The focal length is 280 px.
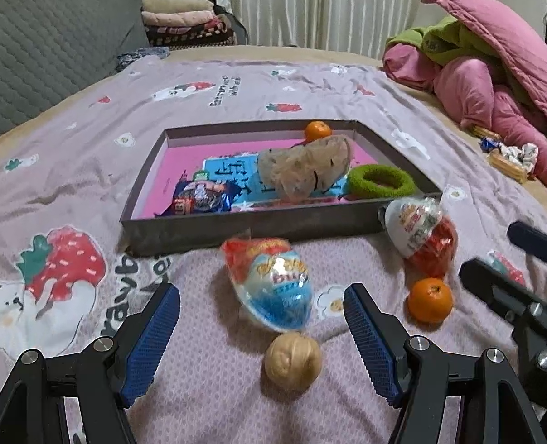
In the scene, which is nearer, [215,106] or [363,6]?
[215,106]

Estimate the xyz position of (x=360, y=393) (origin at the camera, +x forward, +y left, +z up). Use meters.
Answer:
(0.140, -0.052, -0.103)

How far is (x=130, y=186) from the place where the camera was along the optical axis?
0.31 m

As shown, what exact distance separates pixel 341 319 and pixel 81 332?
0.605 ft

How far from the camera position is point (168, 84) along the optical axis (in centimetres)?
65.5

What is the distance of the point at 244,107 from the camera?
0.54 metres

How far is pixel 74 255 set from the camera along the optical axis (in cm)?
20.3

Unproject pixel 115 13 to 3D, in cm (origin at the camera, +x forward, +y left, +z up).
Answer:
(99.5, 82.9, 110.5)

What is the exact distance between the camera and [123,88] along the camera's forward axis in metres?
0.64

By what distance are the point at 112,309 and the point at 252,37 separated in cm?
285.9

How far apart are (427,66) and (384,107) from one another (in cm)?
48.8

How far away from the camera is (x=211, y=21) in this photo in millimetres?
1533

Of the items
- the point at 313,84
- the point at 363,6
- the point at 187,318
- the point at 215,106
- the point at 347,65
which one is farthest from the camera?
the point at 363,6

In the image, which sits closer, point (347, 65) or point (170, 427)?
point (170, 427)

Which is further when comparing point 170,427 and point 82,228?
point 82,228

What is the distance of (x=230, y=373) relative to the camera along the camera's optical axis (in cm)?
15.1

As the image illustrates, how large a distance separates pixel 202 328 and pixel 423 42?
1102 millimetres

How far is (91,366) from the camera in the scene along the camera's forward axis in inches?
2.37

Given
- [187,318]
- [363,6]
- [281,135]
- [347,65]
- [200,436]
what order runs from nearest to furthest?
[200,436] → [187,318] → [281,135] → [347,65] → [363,6]

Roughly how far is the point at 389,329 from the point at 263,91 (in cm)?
64.0

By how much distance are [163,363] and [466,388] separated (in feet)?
0.54

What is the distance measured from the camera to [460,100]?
1.872ft

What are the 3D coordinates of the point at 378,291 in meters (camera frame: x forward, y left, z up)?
(0.206, -0.083, -0.055)
